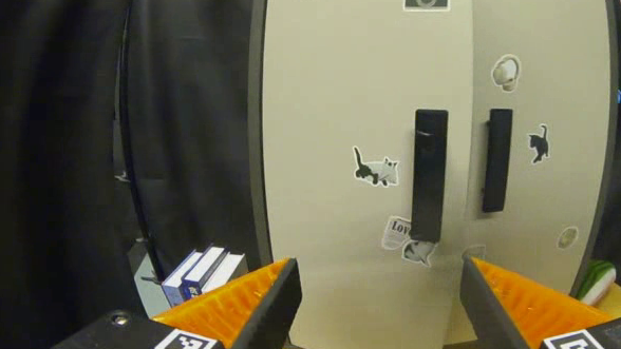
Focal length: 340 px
> please estimate depth for the spot at pixel (x=410, y=290)
Roughly is fine. Spell it out.
Fifteen inches.
> please estimate depth for the spot at pixel (x=407, y=286)
Roughly is fine. Spell it out.
Fifteen inches.
> please estimate depth for the spot at pixel (x=375, y=129)
Roughly is fine. Spell it out.
Thirteen inches.
> please estimate depth for the spot at pixel (x=463, y=146)
Roughly is fine. Spell it out.
Twelve inches.
